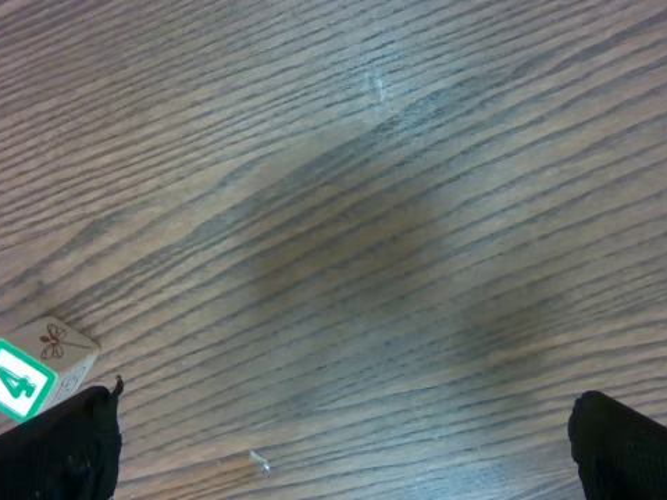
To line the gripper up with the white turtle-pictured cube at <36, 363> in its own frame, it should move 13.2 centimetres left and 4.9 centimetres down.
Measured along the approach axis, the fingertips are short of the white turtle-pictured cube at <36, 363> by 7.6 centimetres.
